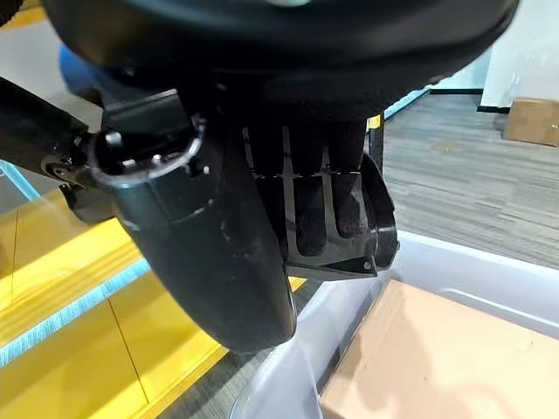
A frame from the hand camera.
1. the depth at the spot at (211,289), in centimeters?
7.3
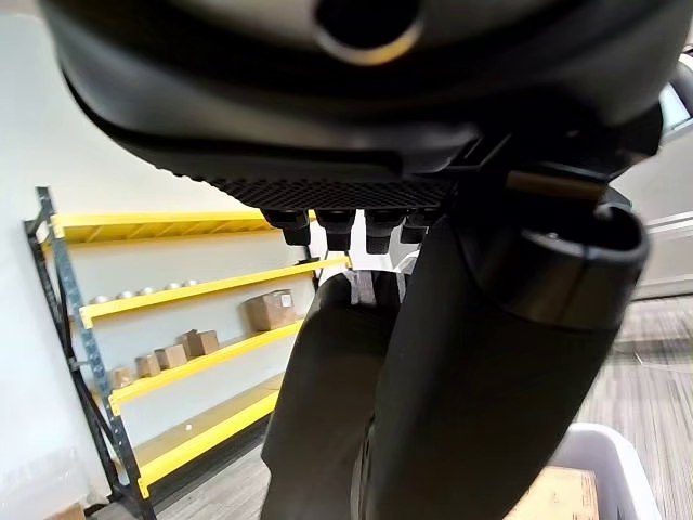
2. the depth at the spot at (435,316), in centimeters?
6.9
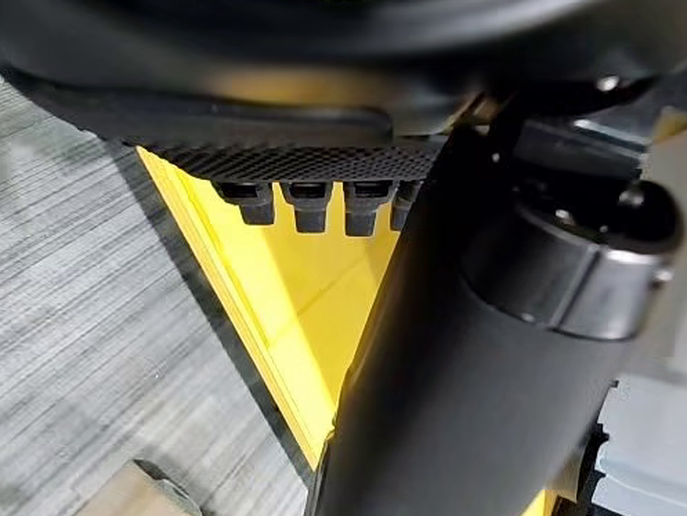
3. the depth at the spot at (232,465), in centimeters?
98.4
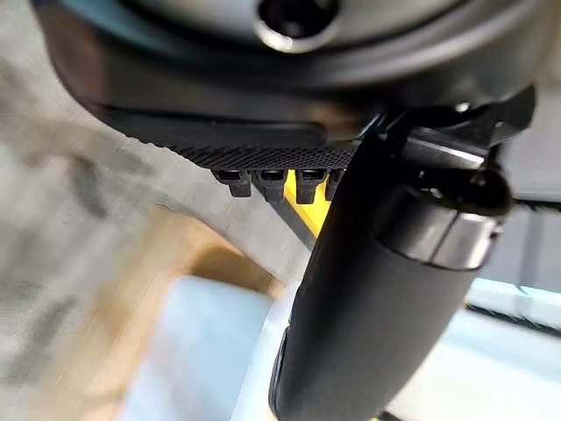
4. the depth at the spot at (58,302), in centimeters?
56.4
